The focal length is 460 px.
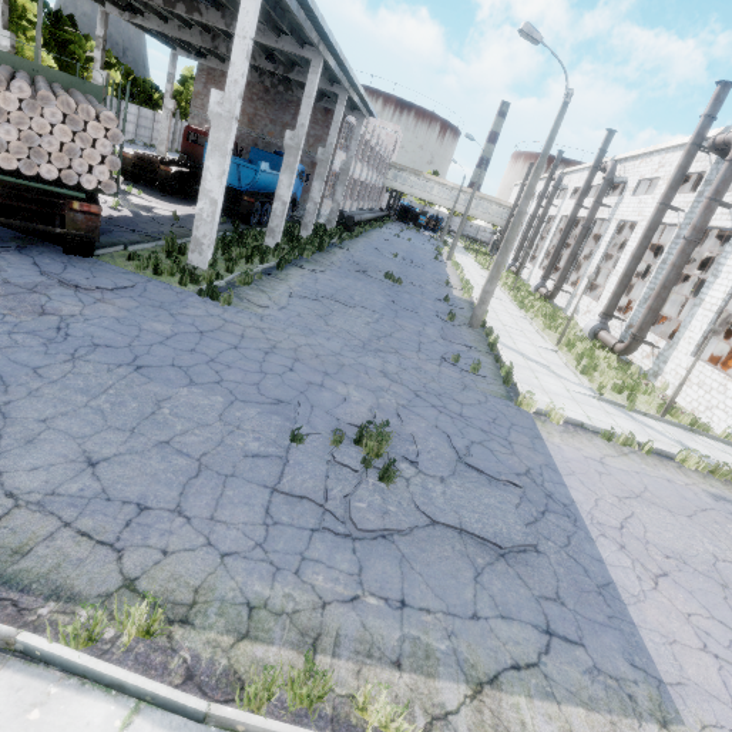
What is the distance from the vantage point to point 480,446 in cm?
887

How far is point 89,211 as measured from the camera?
35.9 ft

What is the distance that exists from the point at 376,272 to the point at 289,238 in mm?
4710

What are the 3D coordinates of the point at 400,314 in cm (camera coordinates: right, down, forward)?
(131, -193, 1681)

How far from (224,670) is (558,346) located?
753 inches

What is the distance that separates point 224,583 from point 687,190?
131ft

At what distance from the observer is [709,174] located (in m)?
20.7

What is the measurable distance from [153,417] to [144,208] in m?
16.4

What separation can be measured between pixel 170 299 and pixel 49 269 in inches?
98.5

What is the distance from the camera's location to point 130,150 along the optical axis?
1627 inches

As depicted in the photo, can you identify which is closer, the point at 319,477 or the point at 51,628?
the point at 51,628

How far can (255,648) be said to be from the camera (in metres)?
3.99

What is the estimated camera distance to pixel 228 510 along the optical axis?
5.36m

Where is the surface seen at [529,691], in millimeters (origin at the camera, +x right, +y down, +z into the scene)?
(1581, 3145, 4379)

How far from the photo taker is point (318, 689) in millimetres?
3830

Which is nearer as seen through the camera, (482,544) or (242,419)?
(482,544)

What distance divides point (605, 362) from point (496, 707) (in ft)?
63.4

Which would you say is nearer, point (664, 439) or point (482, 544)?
point (482, 544)

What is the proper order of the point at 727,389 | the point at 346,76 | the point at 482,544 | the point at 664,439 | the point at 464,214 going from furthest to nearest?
1. the point at 464,214
2. the point at 346,76
3. the point at 727,389
4. the point at 664,439
5. the point at 482,544

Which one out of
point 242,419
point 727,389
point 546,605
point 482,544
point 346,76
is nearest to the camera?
point 546,605

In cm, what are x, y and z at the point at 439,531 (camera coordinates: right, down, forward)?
(100, 224, 615)

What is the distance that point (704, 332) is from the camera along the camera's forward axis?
57.9 ft

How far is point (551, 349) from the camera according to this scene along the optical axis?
1920 centimetres
